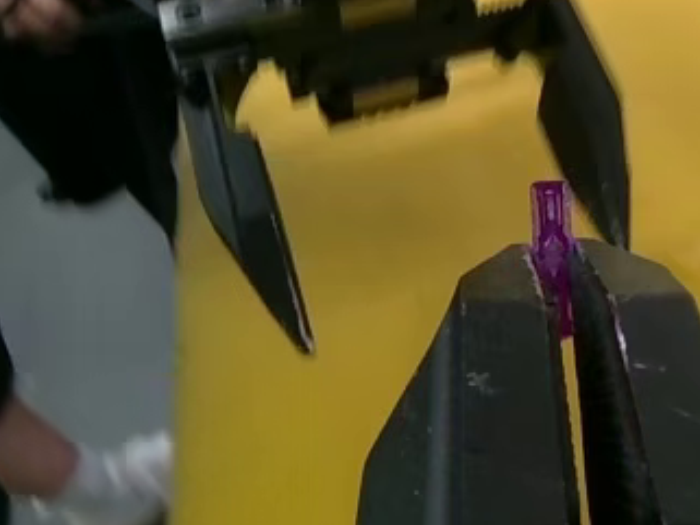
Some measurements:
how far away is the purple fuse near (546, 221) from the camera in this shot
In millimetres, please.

About 98 millimetres.

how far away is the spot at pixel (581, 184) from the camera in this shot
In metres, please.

About 0.190 metres.

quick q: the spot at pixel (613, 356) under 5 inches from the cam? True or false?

True.

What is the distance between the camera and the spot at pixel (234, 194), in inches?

About 7.3 inches.

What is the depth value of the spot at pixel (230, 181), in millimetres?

About 187 millimetres.

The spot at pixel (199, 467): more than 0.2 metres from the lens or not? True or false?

True.

